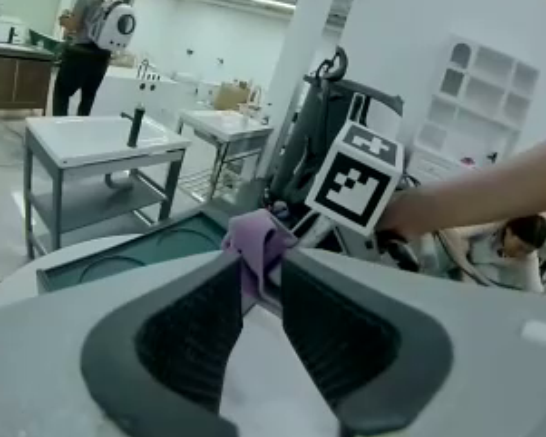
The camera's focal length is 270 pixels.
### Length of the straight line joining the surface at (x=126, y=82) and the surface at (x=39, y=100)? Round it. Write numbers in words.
Four feet

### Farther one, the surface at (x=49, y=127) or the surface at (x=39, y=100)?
The surface at (x=39, y=100)

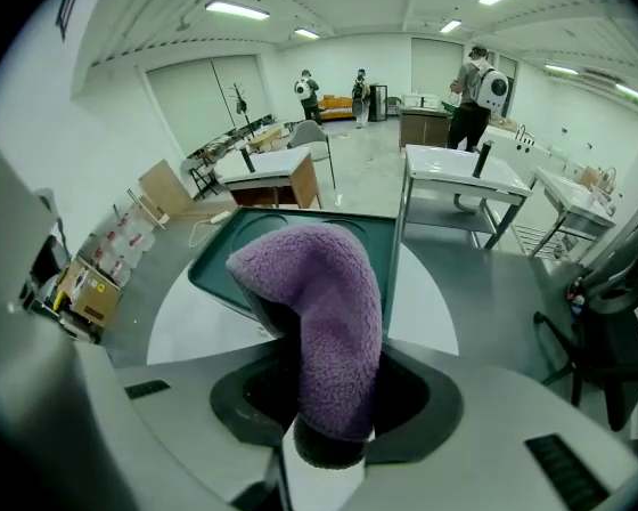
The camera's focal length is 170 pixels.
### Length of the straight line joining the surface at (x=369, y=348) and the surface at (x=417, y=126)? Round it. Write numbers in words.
Ten feet

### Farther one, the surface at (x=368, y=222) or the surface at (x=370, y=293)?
The surface at (x=368, y=222)

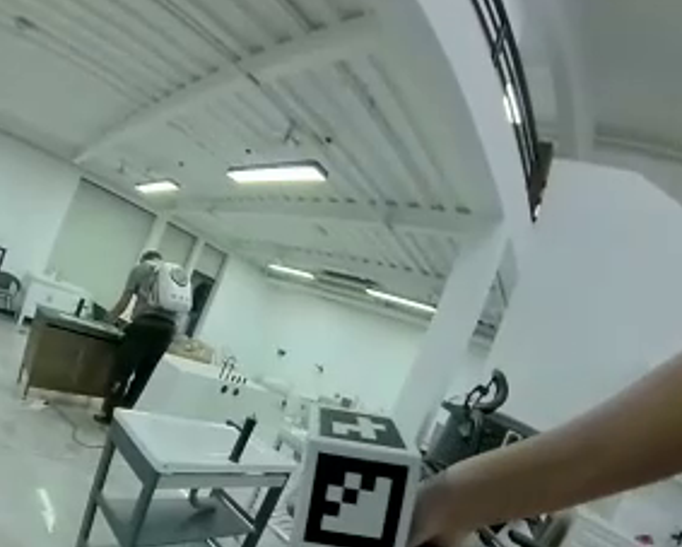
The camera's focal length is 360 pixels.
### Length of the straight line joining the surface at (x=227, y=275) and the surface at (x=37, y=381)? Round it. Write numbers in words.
Twelve feet

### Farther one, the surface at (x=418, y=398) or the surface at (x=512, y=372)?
The surface at (x=512, y=372)

